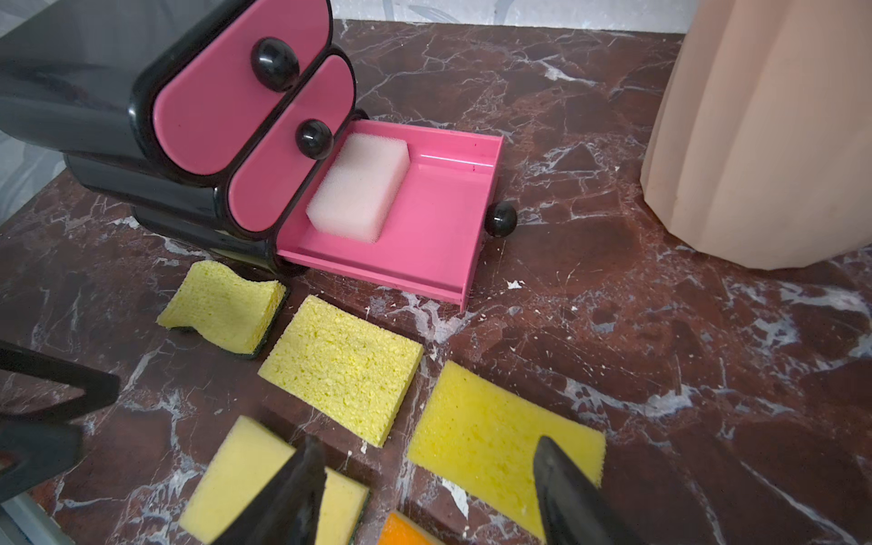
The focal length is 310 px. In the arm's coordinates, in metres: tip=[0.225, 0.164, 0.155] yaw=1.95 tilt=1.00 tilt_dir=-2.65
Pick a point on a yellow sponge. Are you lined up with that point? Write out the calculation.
Yellow sponge: pixel (479, 430)
Spot straight below the gripper: (460, 459)
Offset right in the image ≈ 0.013 m
Offset up in the image ≈ 0.016 m
Image right, in the arm's axes = (cos(yaw), sin(yaw)) = (cos(1.95), sin(1.95)) = (-0.370, 0.929)
Image up, in the arm's axes = (-sin(yaw), cos(yaw)) = (-0.929, -0.370)
Move = offset right × image right + offset up × image up = 0.013 × (-0.370, 0.929) + 0.016 × (-0.929, -0.370) = (-0.020, 0.006) m
New position = tip + move = (0.225, 0.164) + (-0.020, 0.006) = (0.205, 0.170) m
Length of the move = √((-0.020)² + 0.006²) = 0.021 m
Lined up (within 0.02 m)? 0.021 ≥ 0.02, so no
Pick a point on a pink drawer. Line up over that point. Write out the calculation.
Pink drawer: pixel (213, 105)
Spot straight below the gripper: (460, 459)
Offset right in the image ≈ -0.137 m
Offset up in the image ≈ 0.180 m
Image right, in the arm's axes = (cos(yaw), sin(yaw)) = (cos(1.95), sin(1.95)) = (-0.370, 0.929)
Image up, in the arm's axes = (-sin(yaw), cos(yaw)) = (-0.929, -0.370)
Move = offset right × image right + offset up × image up = -0.137 × (-0.370, 0.929) + 0.180 × (-0.929, -0.370) = (-0.117, -0.194) m
New position = tip + move = (0.225, 0.164) + (-0.117, -0.194) = (0.108, -0.030) m
Length of the move = √((-0.117)² + (-0.194)²) = 0.227 m
Lined up already (within 0.02 m)? 0.227 ≥ 0.02, so no
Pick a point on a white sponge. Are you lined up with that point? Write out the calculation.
White sponge: pixel (349, 207)
Spot straight below the gripper: (460, 459)
Offset right in the image ≈ -0.098 m
Offset up in the image ≈ 0.198 m
Image right, in the arm's axes = (cos(yaw), sin(yaw)) = (cos(1.95), sin(1.95)) = (-0.370, 0.929)
Image up, in the arm's axes = (-sin(yaw), cos(yaw)) = (-0.929, -0.370)
Move = offset right × image right + offset up × image up = -0.098 × (-0.370, 0.929) + 0.198 × (-0.929, -0.370) = (-0.148, -0.164) m
New position = tip + move = (0.225, 0.164) + (-0.148, -0.164) = (0.077, 0.000) m
Length of the move = √((-0.148)² + (-0.164)²) = 0.221 m
Lined up (within 0.02 m)? 0.221 ≥ 0.02, so no
